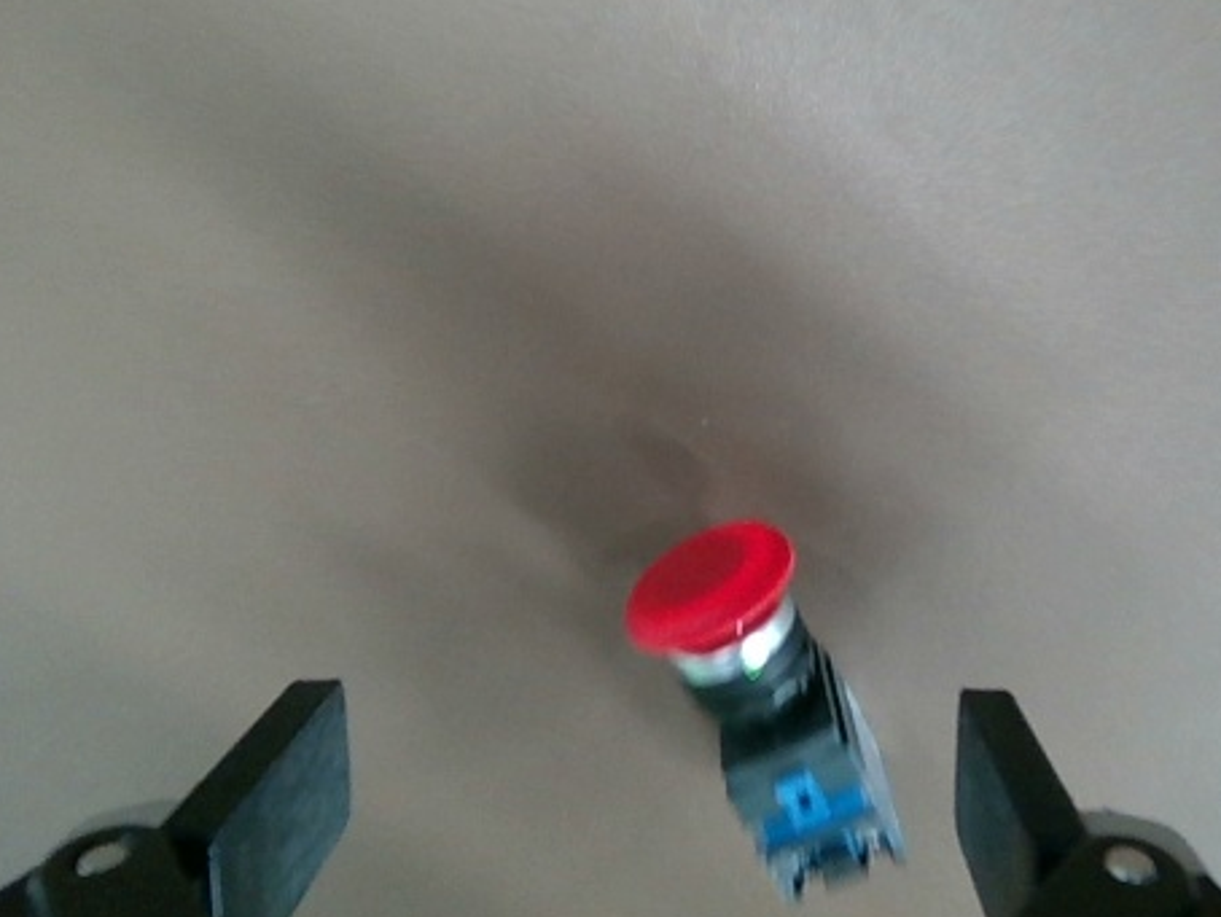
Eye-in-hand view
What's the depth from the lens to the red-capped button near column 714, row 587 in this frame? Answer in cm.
around 21.6 cm
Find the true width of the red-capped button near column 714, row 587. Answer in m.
around 0.037 m
